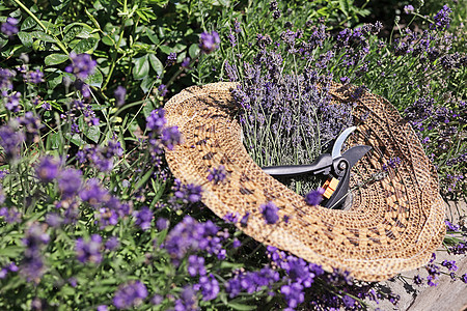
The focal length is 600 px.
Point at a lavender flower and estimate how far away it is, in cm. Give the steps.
Position in the image: (33, 252)
Edge pixels: (31, 280), (37, 223)
Span in the image = √((37 - 31)² + (280 - 223)²) = 57 px
Real span ≈ 5.5 cm
Depth = focal length · real span / span in the image = 600 · 5.5 / 57 = 57.9 cm
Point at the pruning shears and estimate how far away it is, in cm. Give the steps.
Position in the image: (328, 169)
Edge pixels: (271, 175), (371, 148)
Span in the image = √((371 - 271)² + (175 - 148)²) = 104 px
Real span ≈ 15.0 cm
Depth = focal length · real span / span in the image = 600 · 15.0 / 104 = 86.5 cm
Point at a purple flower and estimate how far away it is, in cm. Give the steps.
Position in the image: (192, 238)
Edge pixels: (164, 245), (216, 233)
Span in the image = √((216 - 164)² + (245 - 233)²) = 53 px
Real span ≈ 5.5 cm
Depth = focal length · real span / span in the image = 600 · 5.5 / 53 = 62.3 cm
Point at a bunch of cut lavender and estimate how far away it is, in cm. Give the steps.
Position in the image: (286, 113)
Edge pixels: (257, 38), (318, 186)
Span in the image = √((318 - 257)² + (186 - 38)²) = 160 px
Real span ≈ 24.8 cm
Depth = focal length · real span / span in the image = 600 · 24.8 / 160 = 93.0 cm
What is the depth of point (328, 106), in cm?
94.1
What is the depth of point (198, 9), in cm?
111.1
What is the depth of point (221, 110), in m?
0.89
